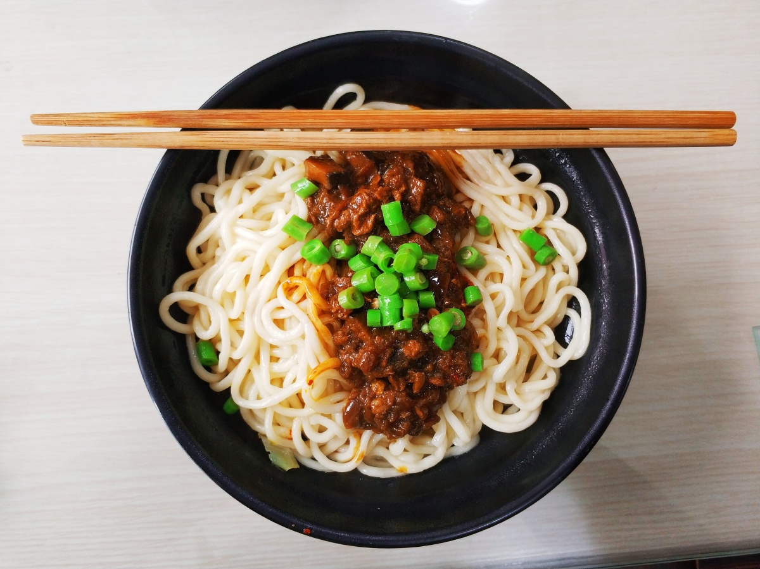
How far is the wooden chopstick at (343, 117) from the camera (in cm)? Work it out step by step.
Edges: (29, 117), (737, 117)
True size ~ 23.9 cm
Size in pixels = 737 - 29 = 708 px
Focal length ~ 590 px
Distance from the camera = focal length * true size / size in pixels = 590 * 23.9 / 708 = 19.9 cm
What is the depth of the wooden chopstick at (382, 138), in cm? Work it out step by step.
Edges: (22, 138), (737, 138)
True size ~ 24.1 cm
Size in pixels = 737 - 22 = 715 px
Distance from the camera = focal length * true size / size in pixels = 590 * 24.1 / 715 = 19.9 cm
